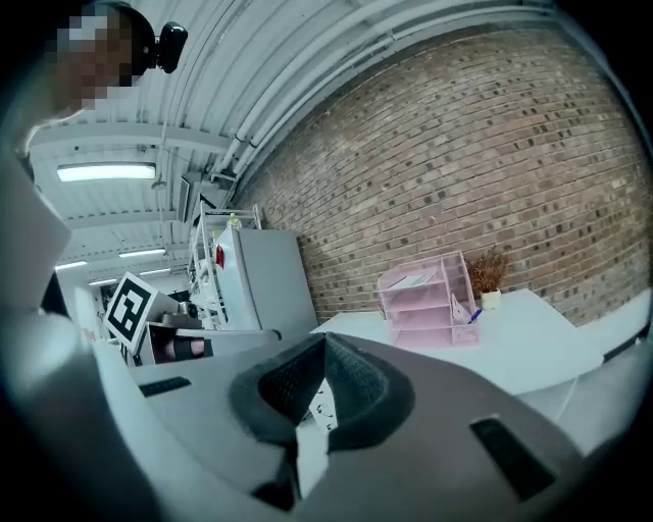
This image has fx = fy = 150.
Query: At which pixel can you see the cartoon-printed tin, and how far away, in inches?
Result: No cartoon-printed tin in view
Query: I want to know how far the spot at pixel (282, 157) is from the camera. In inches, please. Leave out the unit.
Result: 52.7
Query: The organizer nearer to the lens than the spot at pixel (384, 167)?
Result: Yes
